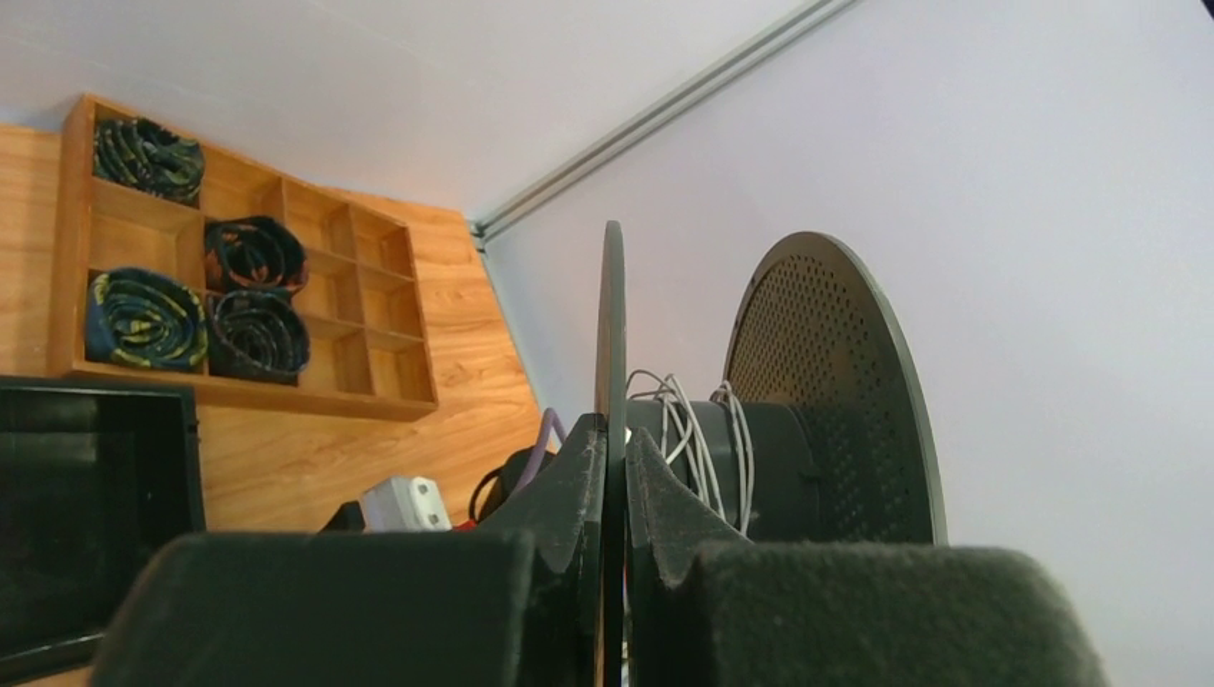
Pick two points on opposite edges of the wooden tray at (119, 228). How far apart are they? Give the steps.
Real size ~ 35.3 cm
Edges: (56, 241), (414, 273)
Apparent size = sqrt((414 - 56)**2 + (273 - 241)**2) = 359 px
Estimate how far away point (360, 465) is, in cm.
65.8
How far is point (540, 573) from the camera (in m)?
0.04
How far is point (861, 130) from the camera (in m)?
0.81
